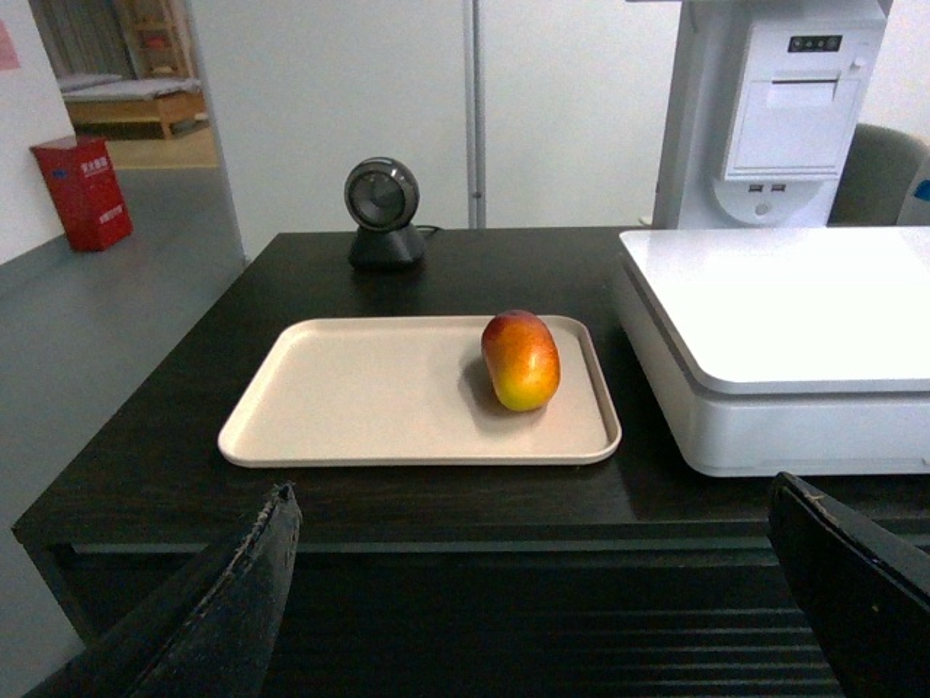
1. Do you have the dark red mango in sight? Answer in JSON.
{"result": true}
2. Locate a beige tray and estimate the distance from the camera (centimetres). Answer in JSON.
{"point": [378, 400], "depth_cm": 49.6}
